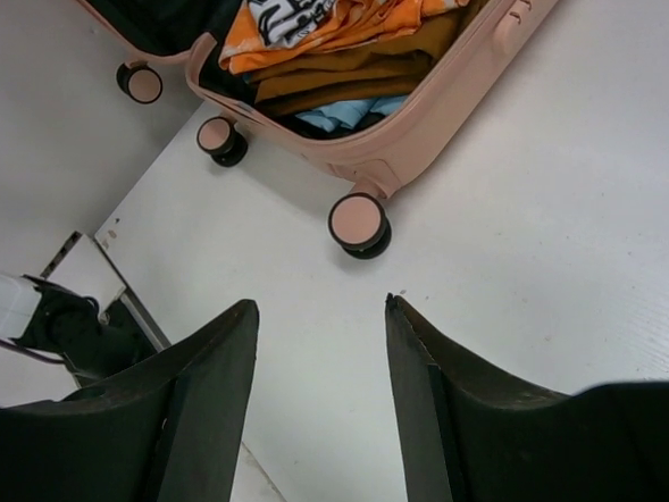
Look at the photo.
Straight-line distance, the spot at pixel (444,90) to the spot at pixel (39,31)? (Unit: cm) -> approximately 57.6 centimeters
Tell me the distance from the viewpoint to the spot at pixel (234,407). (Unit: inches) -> approximately 4.4 inches
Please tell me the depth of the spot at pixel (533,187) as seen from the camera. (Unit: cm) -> approximately 39.8 centimeters
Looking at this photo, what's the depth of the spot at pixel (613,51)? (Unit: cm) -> approximately 41.9 centimeters
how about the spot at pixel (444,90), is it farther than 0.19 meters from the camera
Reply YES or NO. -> YES
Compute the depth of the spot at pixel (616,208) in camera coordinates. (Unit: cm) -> approximately 35.6 centimeters
